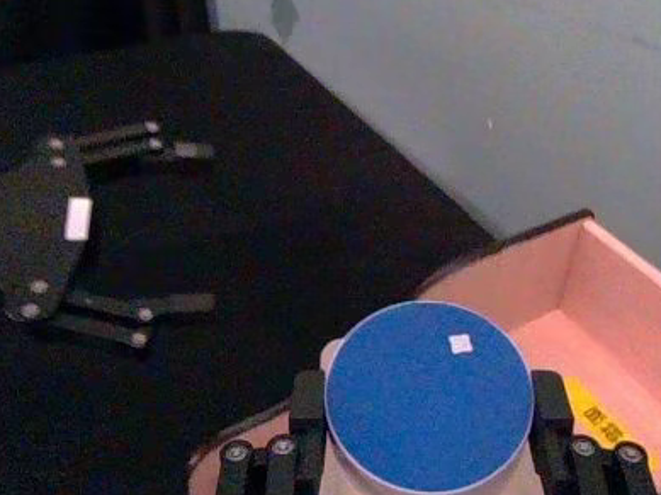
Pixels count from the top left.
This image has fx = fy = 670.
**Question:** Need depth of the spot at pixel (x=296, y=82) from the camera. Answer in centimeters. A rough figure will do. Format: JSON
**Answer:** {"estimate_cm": 68}

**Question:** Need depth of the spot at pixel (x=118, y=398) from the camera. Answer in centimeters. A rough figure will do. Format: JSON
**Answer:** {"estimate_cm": 39}

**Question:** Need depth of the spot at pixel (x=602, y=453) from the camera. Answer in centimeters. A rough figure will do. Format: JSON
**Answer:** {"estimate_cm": 14}

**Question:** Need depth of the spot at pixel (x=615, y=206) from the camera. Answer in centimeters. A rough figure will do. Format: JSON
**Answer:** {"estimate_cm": 38}

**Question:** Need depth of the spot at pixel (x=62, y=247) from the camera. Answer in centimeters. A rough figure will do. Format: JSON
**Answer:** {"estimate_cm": 28}

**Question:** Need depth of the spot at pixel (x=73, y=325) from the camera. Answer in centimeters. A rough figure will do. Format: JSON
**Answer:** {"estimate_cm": 27}

